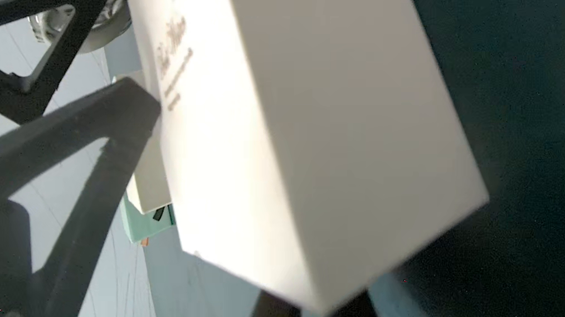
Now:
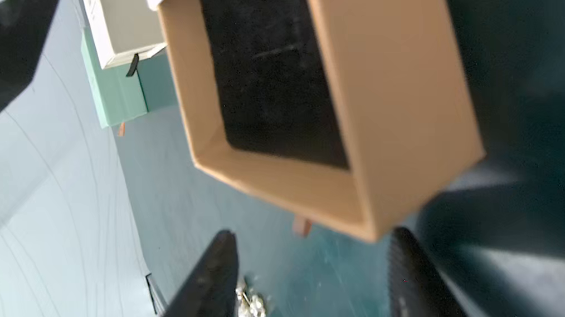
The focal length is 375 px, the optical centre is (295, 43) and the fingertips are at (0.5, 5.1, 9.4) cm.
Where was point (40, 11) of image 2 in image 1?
[73, 293]
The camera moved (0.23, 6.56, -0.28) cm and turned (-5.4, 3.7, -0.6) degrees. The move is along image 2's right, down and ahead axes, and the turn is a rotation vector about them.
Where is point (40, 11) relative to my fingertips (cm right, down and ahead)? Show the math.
Same point in image 1: (73, 293)
Lens distortion: small
Without the rotation = (73, 293) rotated by (5.4, -3.7, 0.6) degrees = (50, 251)
Shift in y = 251 - 11 = 240 px
Pixels from centre = 251 - 43 = 208 px
Depth = (focal length · move down - pixels from centre · move ahead) / shift = (375 · 6.56 - 208 · (-0.28)) / 240 = (2460 - (-58.24)) / 240 = 2518.24 / 240 = 10.5 cm
Right of the camera = (x - centre x) · depth / focal length = (40 - 295) · 10.5 / 375 = -7.1 cm
Down from the camera = (y - centre y) · depth / focal length = (11 - 43) · 10.5 / 375 = -0.9 cm
From the fingertips = (right, down, depth) - fingertips = (-7.1, -0.9, 10.5) - (0.5, 5.1, 9.4) = (-7.6, -6.0, 1.1) cm
Between the fingers? no
